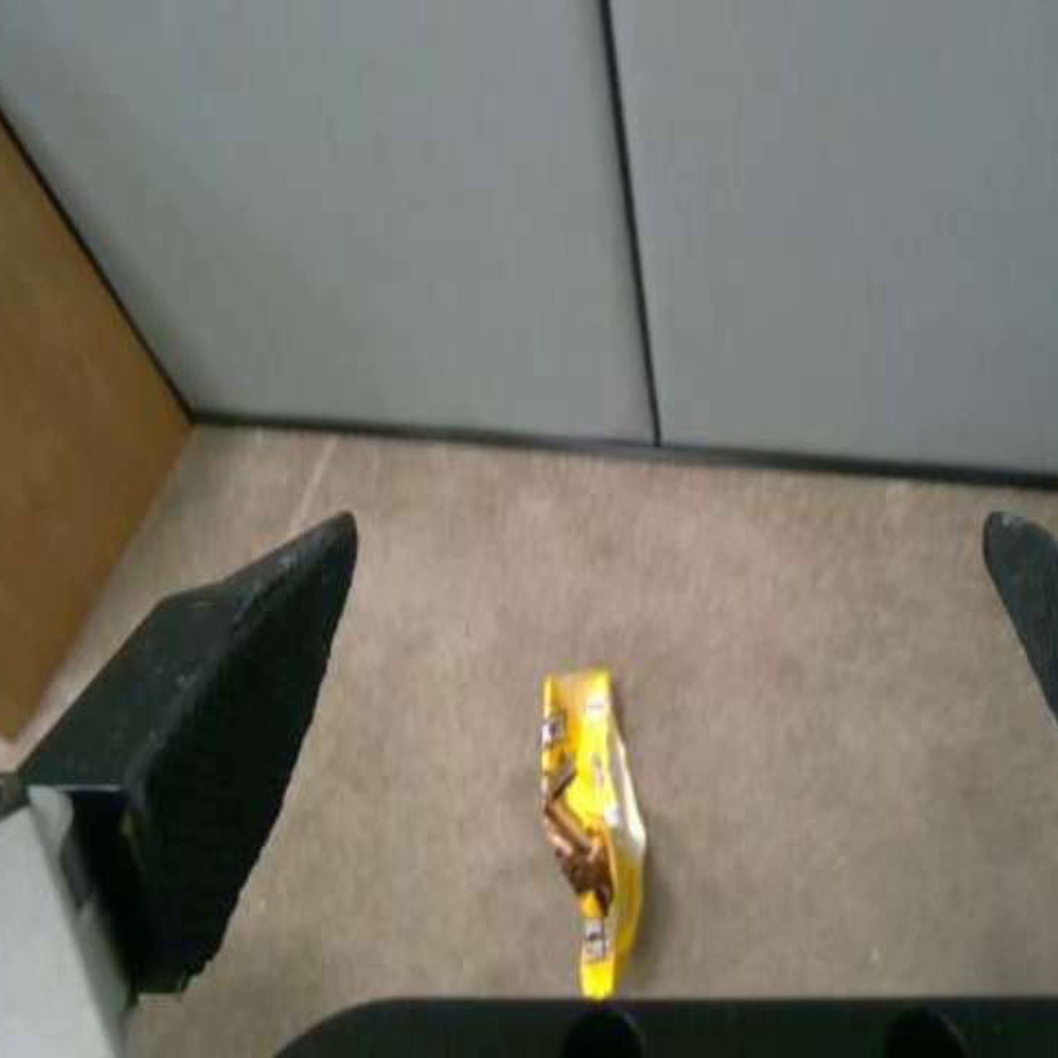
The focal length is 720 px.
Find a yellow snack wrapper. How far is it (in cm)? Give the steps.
Location: (597, 832)
Opposite edges: (551, 842), (640, 822)
Size in pixels = √((640 − 551)² + (842 − 822)²) = 91 px
True size ≈ 6.8 cm
Depth = focal length × true size ÷ size in pixels = 720 × 6.8 ÷ 91 = 53.8 cm
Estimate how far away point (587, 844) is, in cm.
52.0
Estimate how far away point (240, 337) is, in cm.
74.6
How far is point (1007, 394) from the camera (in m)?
0.553
